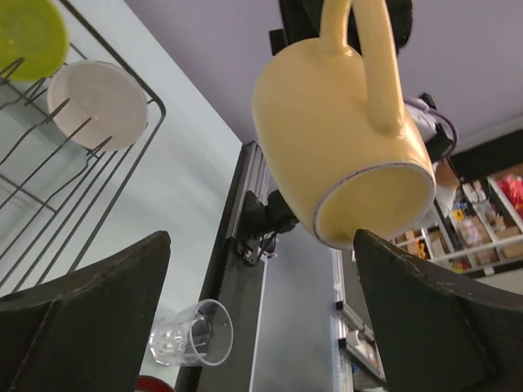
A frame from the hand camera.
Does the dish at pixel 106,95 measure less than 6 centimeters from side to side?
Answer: no
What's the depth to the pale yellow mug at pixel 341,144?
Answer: ~12.6 centimeters
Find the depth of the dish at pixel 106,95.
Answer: ~41.4 centimeters
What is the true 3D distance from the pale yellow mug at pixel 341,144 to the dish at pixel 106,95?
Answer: ~39.0 centimeters
